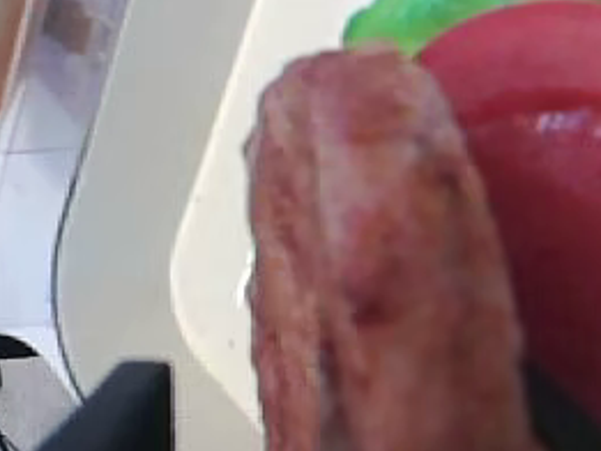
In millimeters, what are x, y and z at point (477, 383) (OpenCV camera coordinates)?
(15, 13, 95)

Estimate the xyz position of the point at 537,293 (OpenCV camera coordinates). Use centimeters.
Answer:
(2.9, 0.8, 13.9)

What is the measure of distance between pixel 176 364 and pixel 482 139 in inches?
5.00

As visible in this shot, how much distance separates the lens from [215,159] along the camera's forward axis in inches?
9.51

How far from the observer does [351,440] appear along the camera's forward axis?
0.093 metres

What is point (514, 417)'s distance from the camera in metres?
0.097

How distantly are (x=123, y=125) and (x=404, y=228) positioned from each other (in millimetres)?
146

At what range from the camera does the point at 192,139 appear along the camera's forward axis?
0.787ft

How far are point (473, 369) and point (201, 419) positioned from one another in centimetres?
15.7

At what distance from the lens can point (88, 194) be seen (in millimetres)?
238

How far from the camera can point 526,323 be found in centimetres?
14.0

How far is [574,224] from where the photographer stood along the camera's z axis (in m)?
0.134

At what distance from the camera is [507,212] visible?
0.464ft

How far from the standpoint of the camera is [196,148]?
241 mm

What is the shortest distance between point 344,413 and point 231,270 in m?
0.149

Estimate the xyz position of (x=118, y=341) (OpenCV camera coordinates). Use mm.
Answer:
(-40, 26, 251)
